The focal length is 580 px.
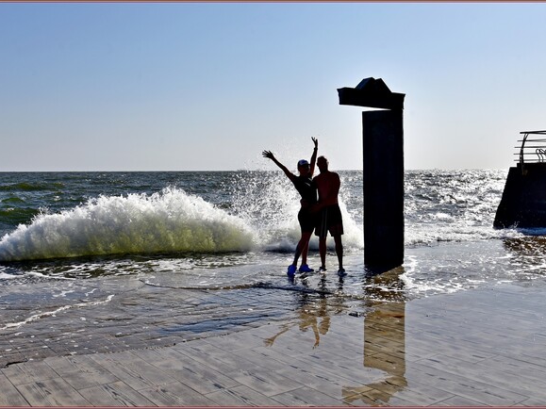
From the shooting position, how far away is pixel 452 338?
194 inches

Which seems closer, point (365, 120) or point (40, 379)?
point (40, 379)

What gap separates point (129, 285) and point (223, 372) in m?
4.52

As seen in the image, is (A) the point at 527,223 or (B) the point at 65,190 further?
(B) the point at 65,190

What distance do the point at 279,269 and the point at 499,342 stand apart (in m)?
4.97

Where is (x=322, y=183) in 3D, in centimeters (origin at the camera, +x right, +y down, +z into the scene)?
(75, -32, 864)

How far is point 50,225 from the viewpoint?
1407 centimetres

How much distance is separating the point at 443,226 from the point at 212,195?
28.2m

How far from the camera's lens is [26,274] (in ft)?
33.4

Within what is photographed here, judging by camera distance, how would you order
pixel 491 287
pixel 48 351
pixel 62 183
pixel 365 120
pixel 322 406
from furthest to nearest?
pixel 62 183 → pixel 365 120 → pixel 491 287 → pixel 48 351 → pixel 322 406

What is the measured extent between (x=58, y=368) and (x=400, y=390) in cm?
247

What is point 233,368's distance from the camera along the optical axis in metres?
4.19

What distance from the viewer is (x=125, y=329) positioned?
5.50m

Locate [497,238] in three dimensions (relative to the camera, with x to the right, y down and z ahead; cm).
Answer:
(571, 88, 1467)

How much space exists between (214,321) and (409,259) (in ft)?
18.3

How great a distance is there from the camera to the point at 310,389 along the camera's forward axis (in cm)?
371

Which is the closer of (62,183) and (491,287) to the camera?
(491,287)

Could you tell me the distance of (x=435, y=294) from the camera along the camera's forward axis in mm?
7040

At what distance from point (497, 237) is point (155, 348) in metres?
12.4

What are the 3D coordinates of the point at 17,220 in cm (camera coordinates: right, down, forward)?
(-1121, 72, 2527)

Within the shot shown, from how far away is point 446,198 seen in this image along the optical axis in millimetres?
46097

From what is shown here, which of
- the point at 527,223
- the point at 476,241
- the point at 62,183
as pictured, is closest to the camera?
the point at 476,241

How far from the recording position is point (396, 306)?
20.6ft
